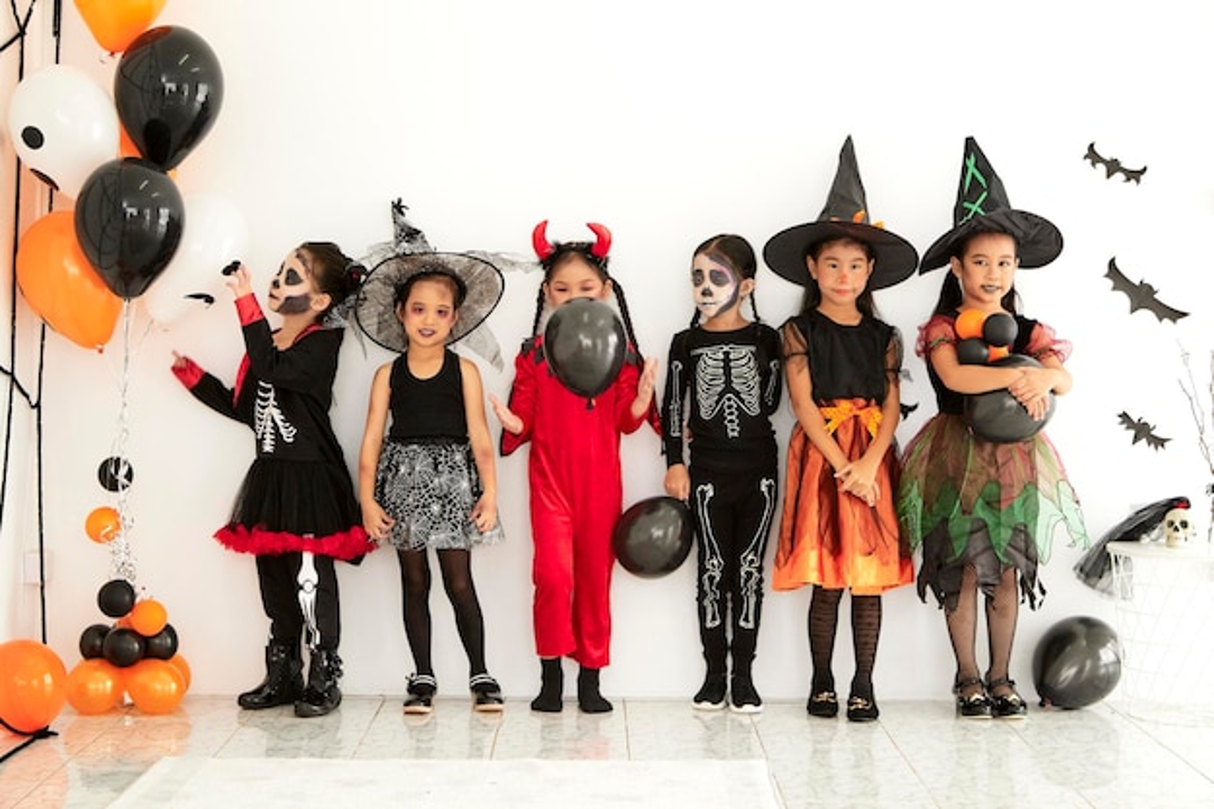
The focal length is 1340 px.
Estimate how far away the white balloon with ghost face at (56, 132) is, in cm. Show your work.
Opposite edges: (19, 82), (101, 165)
Actual span ~ 29.8 cm
Apparent span = sqrt((101 - 19)**2 + (165 - 82)**2) = 117 px
Distance = focal length * actual span / apparent span = 1340 * 29.8 / 117 = 341.3 cm
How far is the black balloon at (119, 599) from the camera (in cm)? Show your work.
Opposite edges: (96, 598), (136, 598)
Actual span ~ 10.5 cm
Apparent span = 136 - 96 = 40 px
Distance = focal length * actual span / apparent span = 1340 * 10.5 / 40 = 351.8 cm
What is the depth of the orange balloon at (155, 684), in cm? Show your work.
Opposite edges: (124, 687), (187, 687)
Actual span ~ 16.9 cm
Apparent span = 187 - 124 = 63 px
Distance = focal length * actual span / apparent span = 1340 * 16.9 / 63 = 359.5 cm
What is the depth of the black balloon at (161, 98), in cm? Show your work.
Opposite edges: (168, 25), (168, 171)
Actual span ~ 37.0 cm
Apparent span = 171 - 25 = 146 px
Distance = focal length * actual span / apparent span = 1340 * 37.0 / 146 = 339.6 cm
